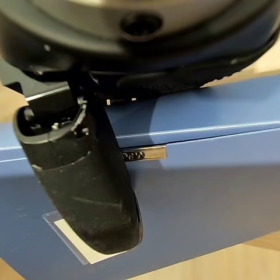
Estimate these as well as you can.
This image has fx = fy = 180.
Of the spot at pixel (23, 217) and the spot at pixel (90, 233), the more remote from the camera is the spot at pixel (23, 217).
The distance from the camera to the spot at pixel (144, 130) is 9.0 cm.
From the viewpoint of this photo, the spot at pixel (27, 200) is 10.6 cm away.
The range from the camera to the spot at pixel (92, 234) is 7.9 cm.
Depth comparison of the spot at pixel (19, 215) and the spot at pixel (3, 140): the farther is the spot at pixel (19, 215).
